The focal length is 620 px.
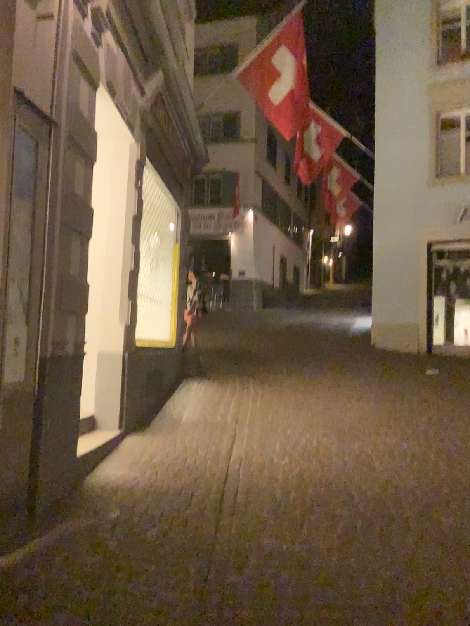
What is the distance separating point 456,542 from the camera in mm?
3803

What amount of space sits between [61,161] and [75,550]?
2.31 metres

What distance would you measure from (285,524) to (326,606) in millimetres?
1023

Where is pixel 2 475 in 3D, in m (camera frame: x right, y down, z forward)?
(-1.23, 0.86, 3.30)

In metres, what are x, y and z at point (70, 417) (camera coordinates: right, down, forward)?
(-1.12, 0.71, 4.23)

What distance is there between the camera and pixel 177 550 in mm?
3530

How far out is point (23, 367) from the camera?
3.52 m

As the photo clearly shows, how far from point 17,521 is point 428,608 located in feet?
7.24

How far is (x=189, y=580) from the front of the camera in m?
3.20

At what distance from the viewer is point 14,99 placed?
3.35m

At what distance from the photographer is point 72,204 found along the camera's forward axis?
405 cm

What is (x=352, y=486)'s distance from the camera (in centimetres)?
475

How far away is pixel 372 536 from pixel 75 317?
2366 millimetres

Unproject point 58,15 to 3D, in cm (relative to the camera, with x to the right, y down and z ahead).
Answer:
(-108, -182, 374)

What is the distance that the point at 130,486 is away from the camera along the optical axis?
4498 millimetres

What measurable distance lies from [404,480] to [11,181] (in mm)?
3601

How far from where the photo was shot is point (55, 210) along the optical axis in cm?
385

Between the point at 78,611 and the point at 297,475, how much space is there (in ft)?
8.22
